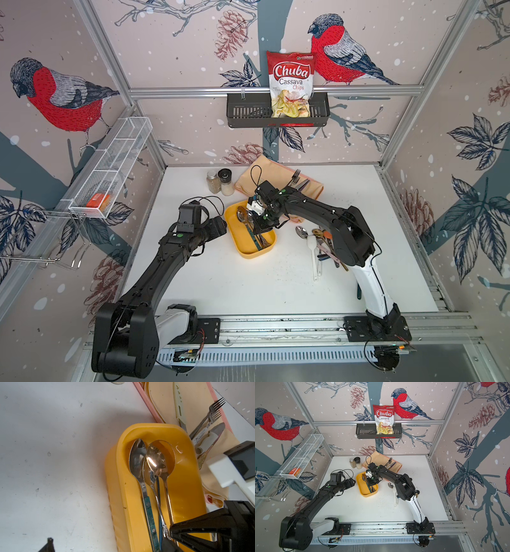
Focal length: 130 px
Operator: Tell me how to nudge the arm so it's aiming right at the spoon at pixel (160,460). [mm]
Robot: right 93 mm, up 3 mm
Operator: Give the along-axis distance from the fingertip plane to the spoon at pixel (160,460). [mm]
Robot: 151 mm
